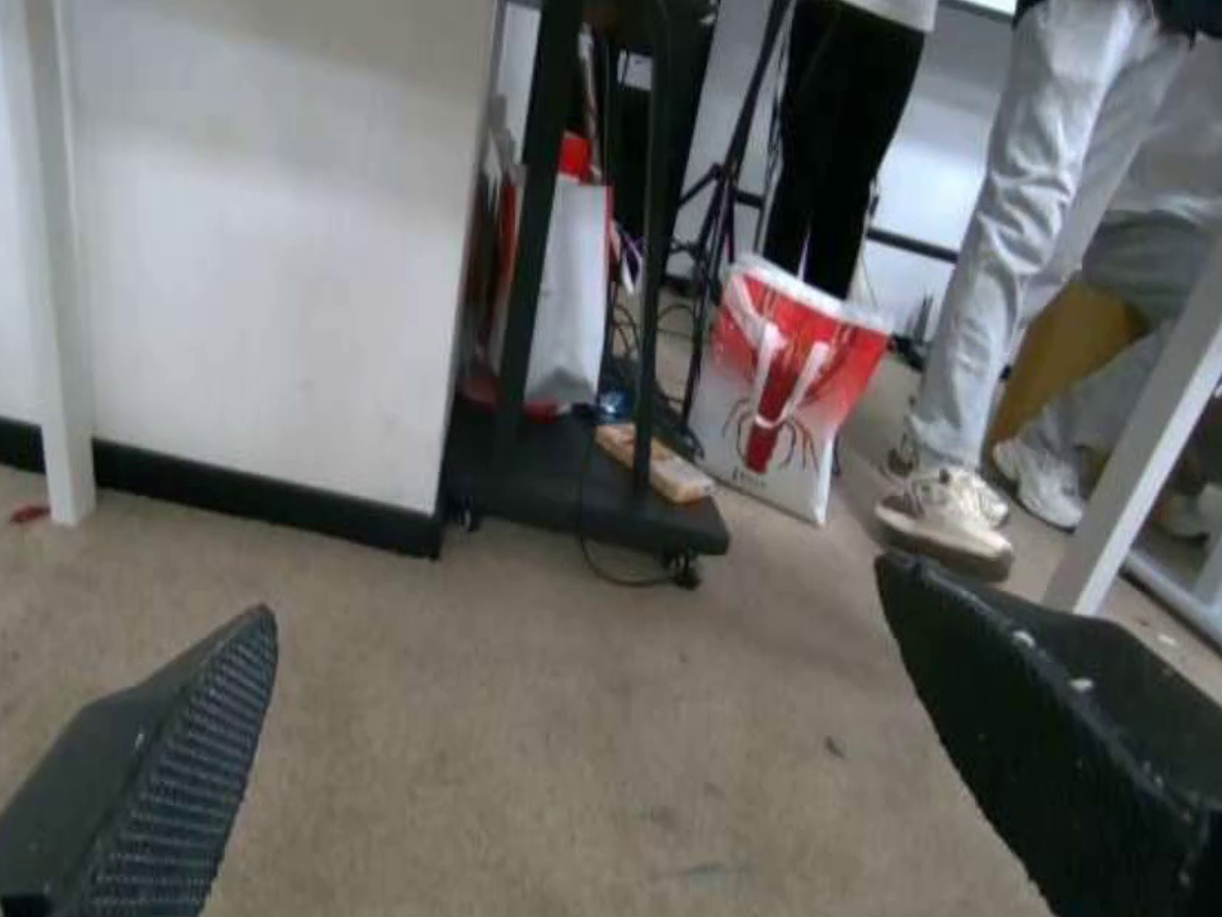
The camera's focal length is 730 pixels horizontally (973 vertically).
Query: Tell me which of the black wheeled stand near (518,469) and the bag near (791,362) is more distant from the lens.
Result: The farther one is the bag.
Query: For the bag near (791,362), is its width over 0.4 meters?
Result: nope
